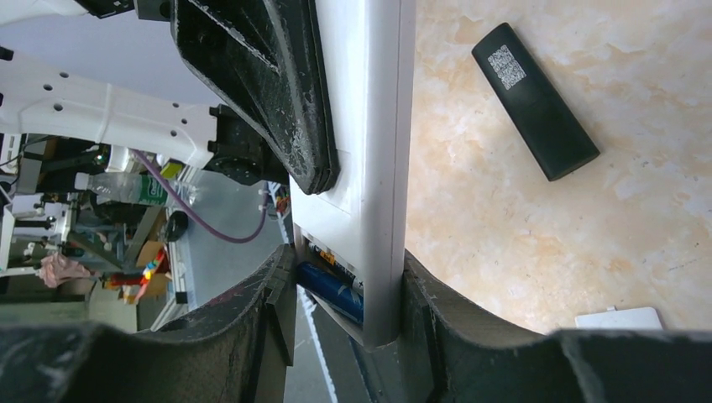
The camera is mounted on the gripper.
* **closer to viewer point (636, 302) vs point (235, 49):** point (235, 49)
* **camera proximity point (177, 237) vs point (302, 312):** point (302, 312)
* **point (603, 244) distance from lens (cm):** 26.2
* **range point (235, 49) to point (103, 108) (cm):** 32.9
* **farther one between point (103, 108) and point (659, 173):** point (103, 108)
